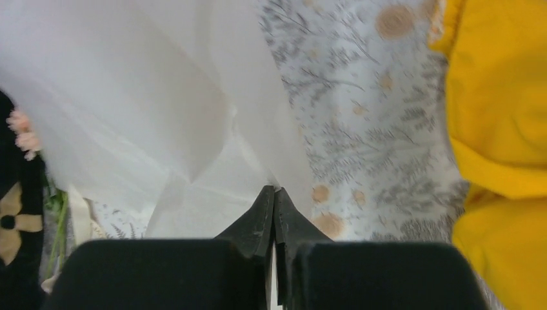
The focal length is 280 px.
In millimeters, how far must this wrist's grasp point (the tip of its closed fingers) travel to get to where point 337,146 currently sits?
193

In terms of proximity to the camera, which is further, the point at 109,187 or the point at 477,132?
the point at 109,187

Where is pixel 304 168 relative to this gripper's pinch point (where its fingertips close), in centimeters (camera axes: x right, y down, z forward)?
(3.5, -0.5, 19.1)

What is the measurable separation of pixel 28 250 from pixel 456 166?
69.9 centimetres

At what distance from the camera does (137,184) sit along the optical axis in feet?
1.380

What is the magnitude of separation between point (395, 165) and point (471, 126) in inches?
3.44

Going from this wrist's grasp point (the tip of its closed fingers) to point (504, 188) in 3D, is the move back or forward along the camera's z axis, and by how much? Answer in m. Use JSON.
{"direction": "forward", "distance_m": 0.059}

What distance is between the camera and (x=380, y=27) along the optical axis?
0.308 metres

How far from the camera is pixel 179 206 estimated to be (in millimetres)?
407

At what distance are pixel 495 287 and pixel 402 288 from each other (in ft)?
0.848

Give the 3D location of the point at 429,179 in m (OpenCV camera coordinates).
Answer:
(0.161, 0.023, 0.291)

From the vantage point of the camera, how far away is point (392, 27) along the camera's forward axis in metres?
0.304

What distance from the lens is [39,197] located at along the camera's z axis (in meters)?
0.519

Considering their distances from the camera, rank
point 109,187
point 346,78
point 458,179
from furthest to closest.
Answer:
point 109,187
point 346,78
point 458,179

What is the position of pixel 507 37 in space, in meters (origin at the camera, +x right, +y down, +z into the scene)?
(0.200, -0.104, 0.238)

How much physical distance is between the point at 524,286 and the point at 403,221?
4.47 inches

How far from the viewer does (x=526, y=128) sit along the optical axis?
22.0 centimetres

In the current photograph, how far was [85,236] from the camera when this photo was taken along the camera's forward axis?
18.71 inches

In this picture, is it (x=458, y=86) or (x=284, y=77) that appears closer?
(x=458, y=86)

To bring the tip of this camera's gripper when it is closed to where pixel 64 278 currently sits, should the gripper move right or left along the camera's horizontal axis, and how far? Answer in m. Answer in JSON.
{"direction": "left", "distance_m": 0.023}

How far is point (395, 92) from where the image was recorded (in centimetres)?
30.3

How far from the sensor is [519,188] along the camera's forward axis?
0.665 feet

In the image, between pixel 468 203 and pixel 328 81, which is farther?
pixel 328 81

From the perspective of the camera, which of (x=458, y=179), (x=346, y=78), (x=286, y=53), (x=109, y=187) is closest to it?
(x=458, y=179)

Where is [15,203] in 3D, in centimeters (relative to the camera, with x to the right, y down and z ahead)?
(-47.1, 8.1, 49.9)

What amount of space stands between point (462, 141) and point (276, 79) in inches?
8.47

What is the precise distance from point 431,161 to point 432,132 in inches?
1.20
